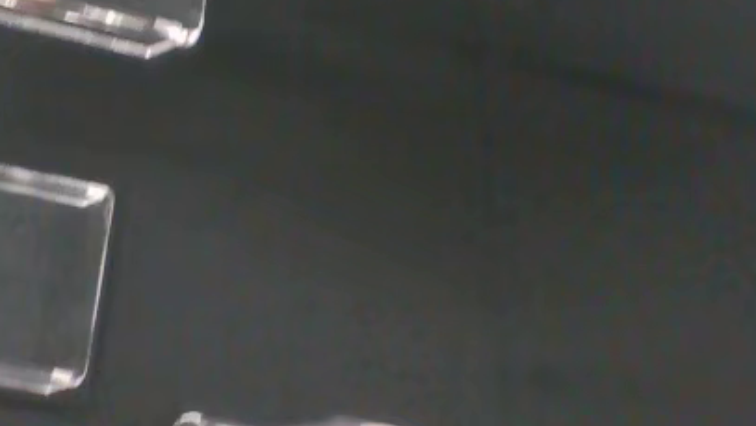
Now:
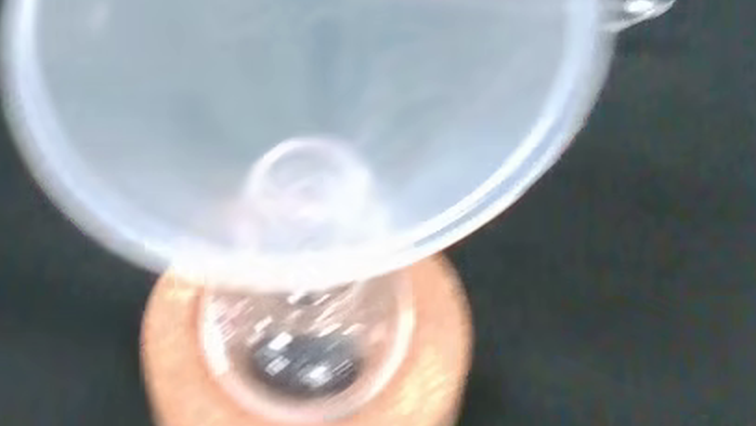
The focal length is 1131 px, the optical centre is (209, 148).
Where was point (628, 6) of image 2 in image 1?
[52, 375]
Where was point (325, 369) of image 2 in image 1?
out of view
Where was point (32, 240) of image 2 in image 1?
out of view
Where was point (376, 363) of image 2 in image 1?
out of view
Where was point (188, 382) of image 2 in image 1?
out of view
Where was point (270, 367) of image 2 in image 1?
out of view
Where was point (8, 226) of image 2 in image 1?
out of view
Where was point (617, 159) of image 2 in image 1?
out of view
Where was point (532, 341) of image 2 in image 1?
out of view
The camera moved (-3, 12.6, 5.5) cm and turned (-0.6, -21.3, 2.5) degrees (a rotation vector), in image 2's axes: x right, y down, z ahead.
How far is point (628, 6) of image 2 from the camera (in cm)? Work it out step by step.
In image 1: (52, 375)
Lens distortion: small
Without the rotation = (52, 375) rotated by (0.6, 21.3, -2.5) degrees = (488, 364)
Parallax in y = 364 - 6 = 358 px
Pixels from centre = 364 - 148 = 216 px
Depth = (focal length · move down - pixels from centre · move ahead) / parallax = (1131 · 12.6 - 216 · 5.5) / 358 = (14250.6 - 1188) / 358 = 13062.6 / 358 = 36.5 cm
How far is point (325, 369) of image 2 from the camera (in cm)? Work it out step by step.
In image 1: out of view, so can't triangulate
Depth by eye ≈ 26.2 cm
